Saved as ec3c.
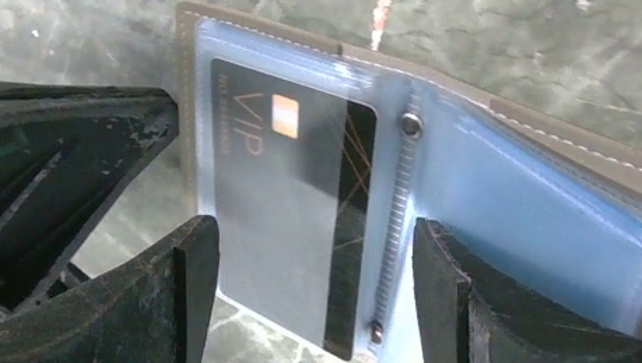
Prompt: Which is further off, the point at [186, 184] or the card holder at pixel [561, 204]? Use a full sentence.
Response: From the camera's viewpoint, the farther of the point at [186, 184] and the card holder at pixel [561, 204] is the point at [186, 184].

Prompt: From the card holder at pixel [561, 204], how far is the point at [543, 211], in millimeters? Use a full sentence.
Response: distance from the card holder at pixel [561, 204] to the point at [543, 211] is roughly 4 mm

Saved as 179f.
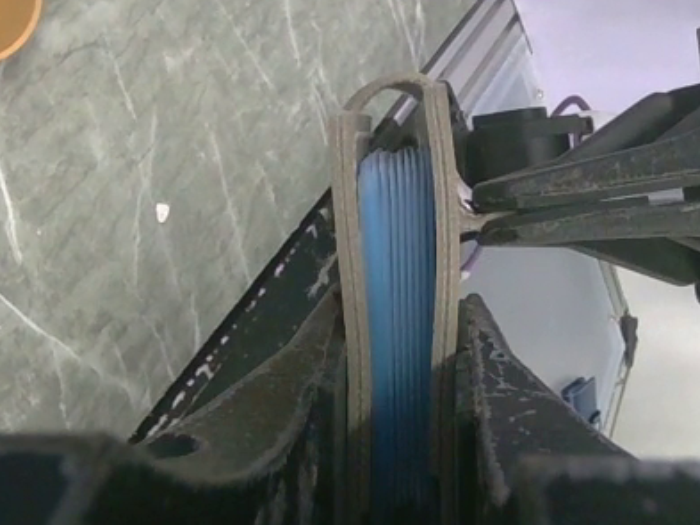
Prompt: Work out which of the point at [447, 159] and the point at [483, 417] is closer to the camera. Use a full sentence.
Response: Comparing how far the point at [447, 159] and the point at [483, 417] are from the camera, the nearer is the point at [483, 417].

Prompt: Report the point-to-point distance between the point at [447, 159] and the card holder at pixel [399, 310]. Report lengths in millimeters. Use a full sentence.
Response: The Euclidean distance from the point at [447, 159] to the card holder at pixel [399, 310] measures 23 mm.

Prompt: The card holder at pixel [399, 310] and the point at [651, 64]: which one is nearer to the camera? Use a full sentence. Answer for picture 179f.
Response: In the depth comparison of the card holder at pixel [399, 310] and the point at [651, 64], the closer one is the card holder at pixel [399, 310].

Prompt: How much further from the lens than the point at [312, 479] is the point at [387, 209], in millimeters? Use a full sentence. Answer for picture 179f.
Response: The extra depth of the point at [387, 209] over the point at [312, 479] is 37 mm.

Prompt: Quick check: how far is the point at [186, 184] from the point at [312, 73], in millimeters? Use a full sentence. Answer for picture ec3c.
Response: distance from the point at [186, 184] to the point at [312, 73] is roughly 82 mm

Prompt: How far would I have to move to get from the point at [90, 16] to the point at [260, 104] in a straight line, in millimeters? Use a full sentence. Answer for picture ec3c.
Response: The distance separating the point at [90, 16] and the point at [260, 104] is roughly 86 mm.

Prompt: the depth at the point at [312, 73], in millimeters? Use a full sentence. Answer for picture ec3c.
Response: Looking through the camera, the point at [312, 73] is about 162 mm away.

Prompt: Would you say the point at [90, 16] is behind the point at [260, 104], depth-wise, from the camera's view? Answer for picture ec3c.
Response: Yes.

